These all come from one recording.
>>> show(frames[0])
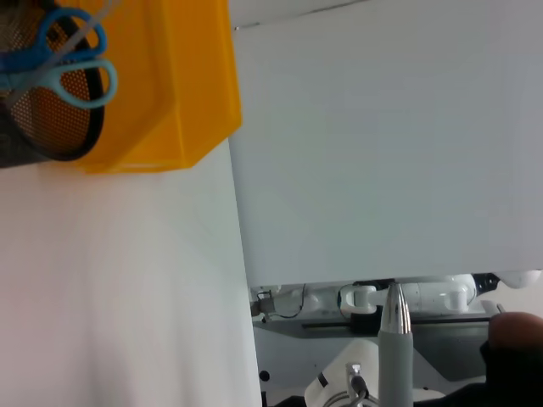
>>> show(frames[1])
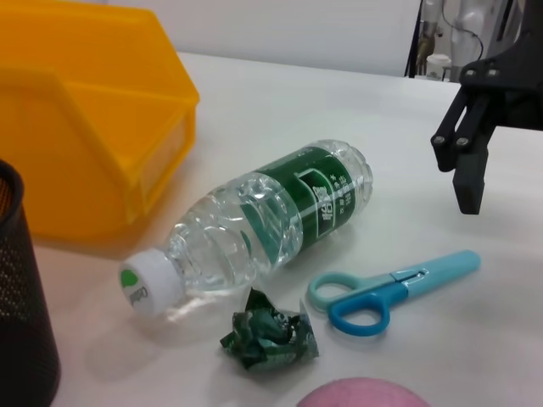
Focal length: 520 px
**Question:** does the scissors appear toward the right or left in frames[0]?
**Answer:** Left

